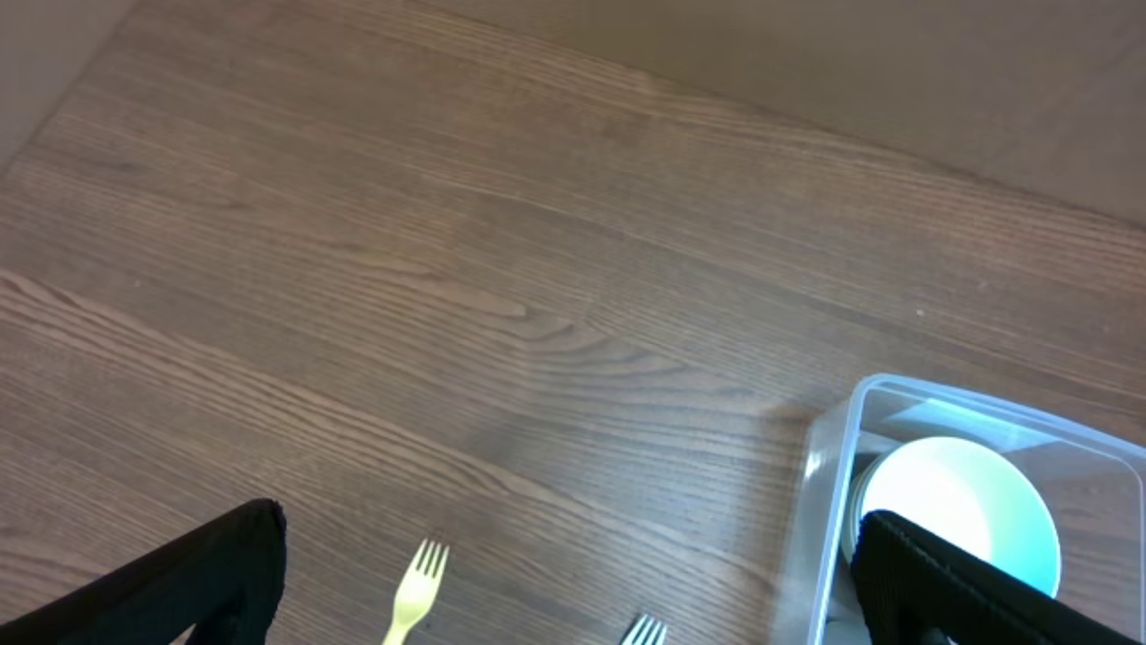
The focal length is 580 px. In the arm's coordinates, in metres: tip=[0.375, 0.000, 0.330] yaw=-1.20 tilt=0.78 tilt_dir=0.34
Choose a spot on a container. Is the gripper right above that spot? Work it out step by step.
Container: at (1084, 468)
Where the gripper would land: (556, 523)
Offset right in the image ~ 0.332 m
Offset up in the image ~ 0.035 m
Image right, in the arm's axes = (cos(yaw), sin(yaw)) = (cos(-1.20), sin(-1.20)) = (0.362, -0.932)
Image up, in the arm's axes = (-sin(yaw), cos(yaw)) = (0.932, 0.362)
Move = offset right * image right + offset up * image up = 0.332 * (0.362, -0.932) + 0.035 * (0.932, 0.362) = (0.153, -0.297) m
Target = tip + move = (0.375, 0.000) + (0.153, -0.297) = (0.528, -0.297) m
Distance to move = sqrt(0.153**2 + (-0.297)**2) = 0.334 m
Lined up (within 0.02 m)? 0.334 >= 0.02, so no
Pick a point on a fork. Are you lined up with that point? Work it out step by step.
Fork: at (419, 584)
Where the gripper would land: (556, 523)
Offset right in the image ~ -0.093 m
Offset up in the image ~ -0.041 m
Image right, in the arm's axes = (cos(yaw), sin(yaw)) = (cos(-1.20), sin(-1.20)) = (0.362, -0.932)
Image up, in the arm's axes = (-sin(yaw), cos(yaw)) = (0.932, 0.362)
Move = offset right * image right + offset up * image up = -0.093 * (0.362, -0.932) + (-0.041) * (0.932, 0.362) = (-0.072, 0.072) m
Target = tip + move = (0.375, 0.000) + (-0.072, 0.072) = (0.303, 0.072) m
Distance to move = sqrt((-0.072)**2 + 0.072**2) = 0.102 m
Lined up (within 0.02 m)? 0.102 >= 0.02, so no
